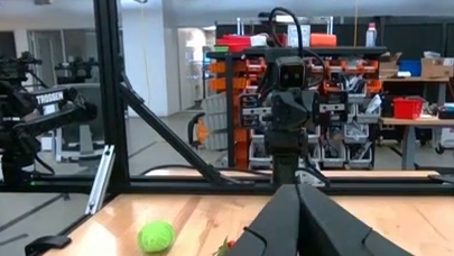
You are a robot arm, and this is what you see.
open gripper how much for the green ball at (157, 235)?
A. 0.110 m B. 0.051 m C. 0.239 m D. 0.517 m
B. 0.051 m

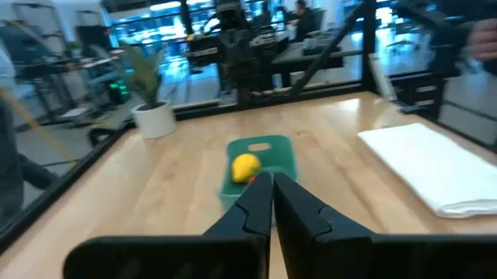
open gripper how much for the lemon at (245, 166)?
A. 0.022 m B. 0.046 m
B. 0.046 m

